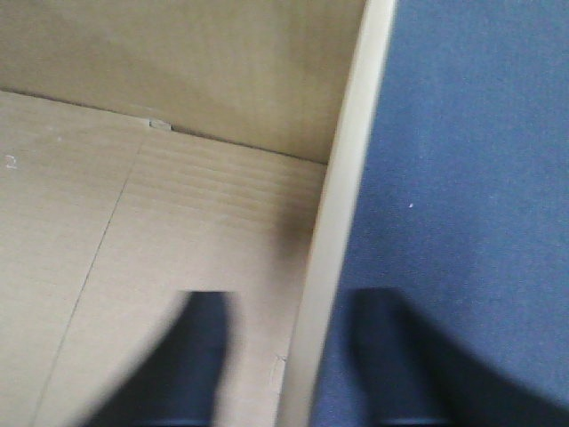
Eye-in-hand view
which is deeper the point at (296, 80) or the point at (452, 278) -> The point at (452, 278)
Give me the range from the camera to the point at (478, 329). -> 12.6 inches
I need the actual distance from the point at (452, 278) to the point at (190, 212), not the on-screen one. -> 7.9 inches
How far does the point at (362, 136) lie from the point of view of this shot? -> 3.8 inches
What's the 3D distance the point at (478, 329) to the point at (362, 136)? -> 11.0 inches
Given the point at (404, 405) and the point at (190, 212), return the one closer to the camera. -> The point at (404, 405)
